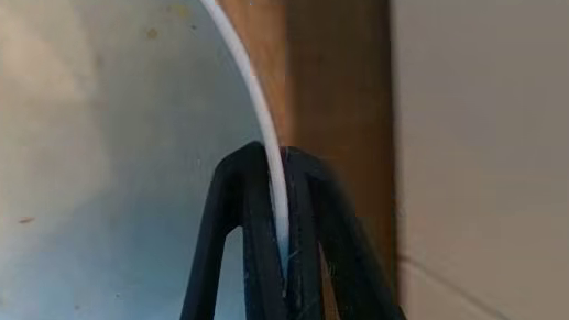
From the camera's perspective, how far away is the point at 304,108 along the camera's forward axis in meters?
0.679

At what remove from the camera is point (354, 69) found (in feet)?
2.283

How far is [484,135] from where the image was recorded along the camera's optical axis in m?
0.461

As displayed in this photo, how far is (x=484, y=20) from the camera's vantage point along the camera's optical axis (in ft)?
1.450

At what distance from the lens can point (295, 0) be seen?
2.139 feet

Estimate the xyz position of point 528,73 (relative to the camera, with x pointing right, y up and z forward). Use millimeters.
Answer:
(137, 49, 419)

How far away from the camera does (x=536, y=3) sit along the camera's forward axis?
403 mm

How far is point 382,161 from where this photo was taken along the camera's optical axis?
2.353ft

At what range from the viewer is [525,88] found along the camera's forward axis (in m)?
0.423

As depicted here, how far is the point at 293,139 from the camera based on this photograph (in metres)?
0.677
